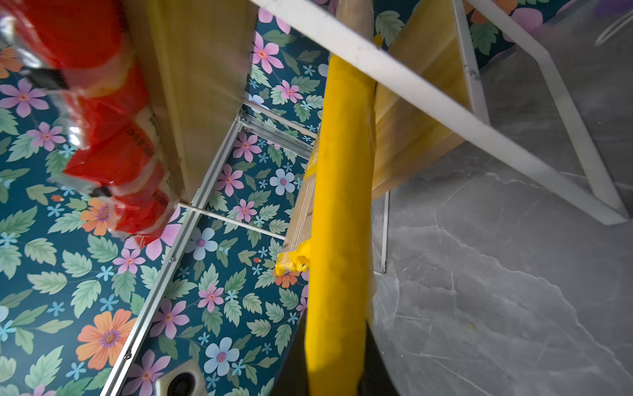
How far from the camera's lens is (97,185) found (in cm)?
14.9

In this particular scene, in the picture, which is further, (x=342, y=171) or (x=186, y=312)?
(x=186, y=312)

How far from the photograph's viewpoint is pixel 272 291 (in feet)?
2.297

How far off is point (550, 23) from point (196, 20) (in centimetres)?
39.9

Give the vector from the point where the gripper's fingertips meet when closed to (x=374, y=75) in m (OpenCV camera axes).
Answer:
(0.022, -0.101, 0.010)

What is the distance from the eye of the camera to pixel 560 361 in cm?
16.9

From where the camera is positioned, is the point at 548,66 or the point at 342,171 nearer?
the point at 342,171

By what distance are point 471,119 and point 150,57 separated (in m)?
0.177

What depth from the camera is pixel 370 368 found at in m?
0.066

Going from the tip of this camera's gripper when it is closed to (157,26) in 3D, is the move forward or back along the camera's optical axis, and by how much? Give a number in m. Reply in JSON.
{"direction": "forward", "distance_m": 0.019}

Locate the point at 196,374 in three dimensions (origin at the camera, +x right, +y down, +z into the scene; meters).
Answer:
(-0.129, 0.164, 0.212)

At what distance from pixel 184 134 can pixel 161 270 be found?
537mm

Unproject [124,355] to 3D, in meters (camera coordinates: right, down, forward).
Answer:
(-0.477, 0.356, 0.511)

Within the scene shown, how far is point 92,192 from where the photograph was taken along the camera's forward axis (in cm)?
15.2

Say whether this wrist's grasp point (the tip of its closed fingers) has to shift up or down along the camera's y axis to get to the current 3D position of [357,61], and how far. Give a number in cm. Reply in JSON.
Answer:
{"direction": "up", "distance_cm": 10.6}

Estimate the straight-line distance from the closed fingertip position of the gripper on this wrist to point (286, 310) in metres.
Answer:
0.697

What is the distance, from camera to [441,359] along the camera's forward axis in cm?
24.9

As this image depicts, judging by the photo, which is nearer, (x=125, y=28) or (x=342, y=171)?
(x=342, y=171)

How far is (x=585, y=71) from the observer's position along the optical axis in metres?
0.220

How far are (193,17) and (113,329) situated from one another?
72.9cm

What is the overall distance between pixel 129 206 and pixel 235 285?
0.552 m

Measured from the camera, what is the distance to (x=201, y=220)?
2.166ft

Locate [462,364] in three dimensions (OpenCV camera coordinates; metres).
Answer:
(0.136, 0.169, 0.230)

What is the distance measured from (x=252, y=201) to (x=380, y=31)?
569 millimetres

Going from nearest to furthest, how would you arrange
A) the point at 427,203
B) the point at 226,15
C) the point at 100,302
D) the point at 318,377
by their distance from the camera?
the point at 318,377 < the point at 226,15 < the point at 427,203 < the point at 100,302

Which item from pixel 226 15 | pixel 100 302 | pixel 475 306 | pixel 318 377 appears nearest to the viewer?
pixel 318 377

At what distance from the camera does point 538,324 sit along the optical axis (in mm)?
187
